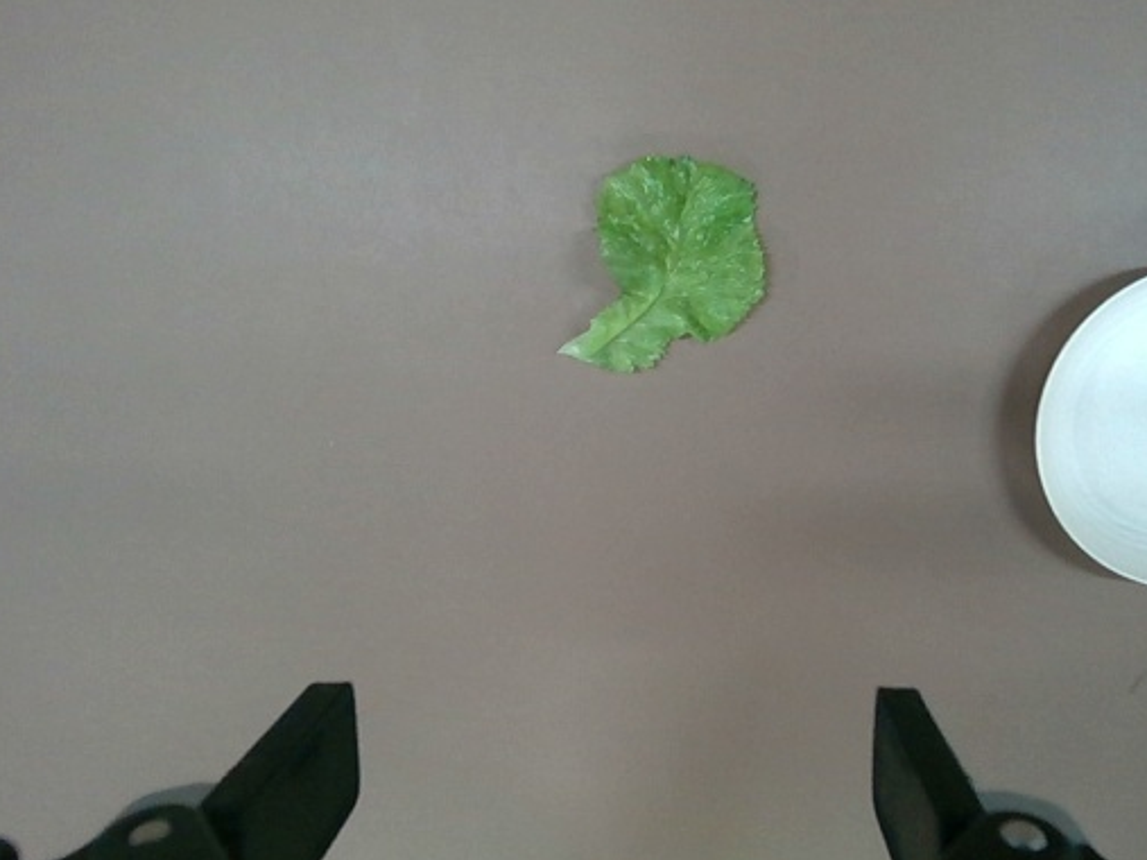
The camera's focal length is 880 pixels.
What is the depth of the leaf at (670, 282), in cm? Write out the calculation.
Actual span ≈ 14.2 cm
Edges: (650, 365), (701, 164)
Span in pixels = √((701 - 650)² + (365 - 164)²) = 207 px
Depth = focal length · actual span / span in pixels = 880 · 14.2 / 207 = 60.4 cm
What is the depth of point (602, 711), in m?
0.662
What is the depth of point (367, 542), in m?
0.647
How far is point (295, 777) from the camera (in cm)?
12.7
